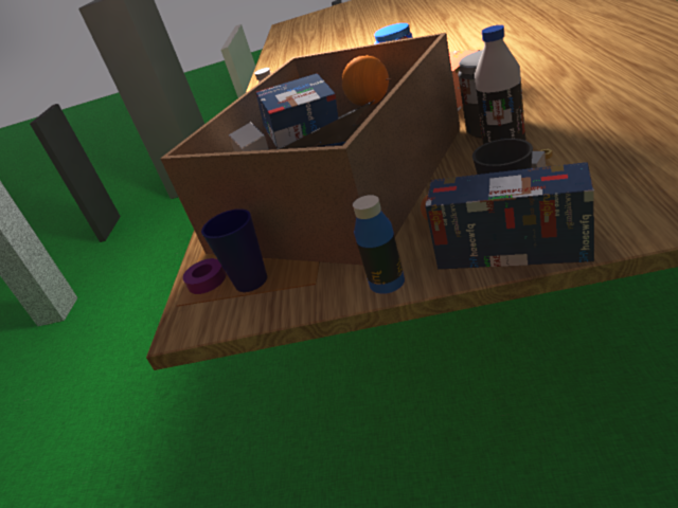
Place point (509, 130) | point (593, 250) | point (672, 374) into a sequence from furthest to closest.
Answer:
point (672, 374) > point (509, 130) > point (593, 250)

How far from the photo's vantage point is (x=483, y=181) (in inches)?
25.48

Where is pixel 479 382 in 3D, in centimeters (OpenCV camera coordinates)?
(34.1, 31.4, 136.9)

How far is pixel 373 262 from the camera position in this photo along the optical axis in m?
0.649

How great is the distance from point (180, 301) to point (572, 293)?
1152mm

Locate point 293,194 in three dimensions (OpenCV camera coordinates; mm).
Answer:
(-59, -77, 705)

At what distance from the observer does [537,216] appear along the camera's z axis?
0.610m

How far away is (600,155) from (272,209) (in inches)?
18.60

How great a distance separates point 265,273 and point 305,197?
0.420ft

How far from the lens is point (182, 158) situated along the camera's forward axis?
0.751 m

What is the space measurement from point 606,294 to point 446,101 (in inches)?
34.14

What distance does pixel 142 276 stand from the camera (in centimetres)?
221.9

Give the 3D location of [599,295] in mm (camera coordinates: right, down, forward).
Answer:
(688, 111, 1508)

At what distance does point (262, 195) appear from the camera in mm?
730

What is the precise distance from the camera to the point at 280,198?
720 mm

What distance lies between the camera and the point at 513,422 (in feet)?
4.120

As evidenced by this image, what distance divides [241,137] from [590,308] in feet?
3.541

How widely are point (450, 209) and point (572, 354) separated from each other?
911 mm

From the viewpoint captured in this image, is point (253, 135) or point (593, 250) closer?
point (593, 250)

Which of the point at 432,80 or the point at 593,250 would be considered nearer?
the point at 593,250

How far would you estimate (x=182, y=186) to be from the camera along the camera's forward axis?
78.8 cm

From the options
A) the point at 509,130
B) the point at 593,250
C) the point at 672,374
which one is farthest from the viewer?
the point at 672,374
